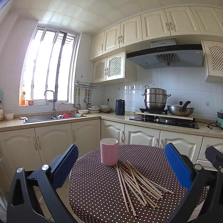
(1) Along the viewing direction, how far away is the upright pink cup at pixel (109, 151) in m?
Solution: 0.436 meters
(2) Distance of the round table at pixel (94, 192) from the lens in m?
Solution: 0.275 meters
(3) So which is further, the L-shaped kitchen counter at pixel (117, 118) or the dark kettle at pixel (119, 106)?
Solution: The dark kettle
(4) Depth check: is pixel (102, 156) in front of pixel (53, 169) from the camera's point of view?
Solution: Nope
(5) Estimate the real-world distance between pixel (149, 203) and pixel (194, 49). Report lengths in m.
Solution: 1.159 meters
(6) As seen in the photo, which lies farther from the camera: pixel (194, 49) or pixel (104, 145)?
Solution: Pixel (194, 49)
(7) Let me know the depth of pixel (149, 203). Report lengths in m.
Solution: 0.208 meters
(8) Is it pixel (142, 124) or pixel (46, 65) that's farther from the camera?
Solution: Pixel (46, 65)
